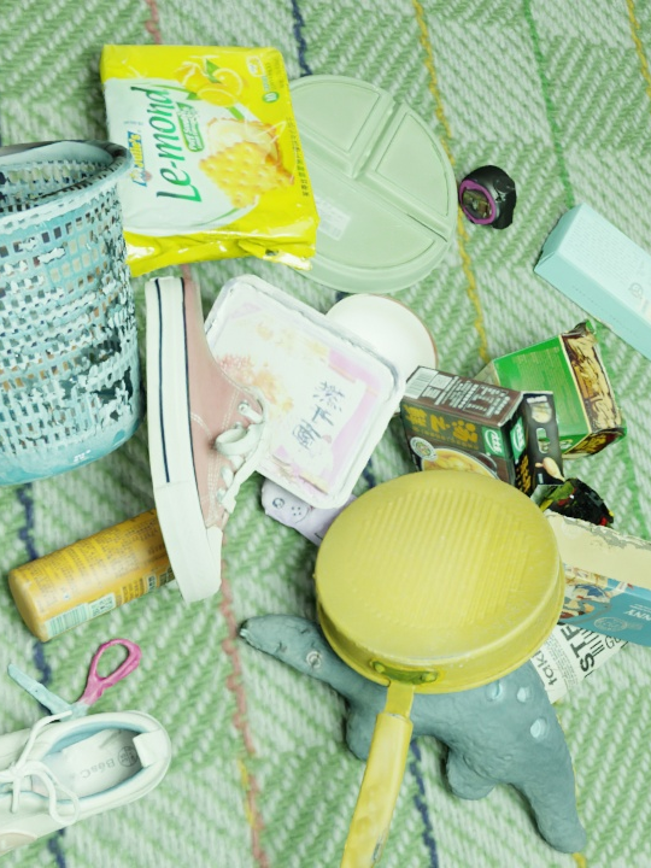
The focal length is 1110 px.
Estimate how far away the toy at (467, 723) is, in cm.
91.0
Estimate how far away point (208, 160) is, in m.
0.895
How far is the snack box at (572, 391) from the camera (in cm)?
102.6
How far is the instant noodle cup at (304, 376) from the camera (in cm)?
90.4
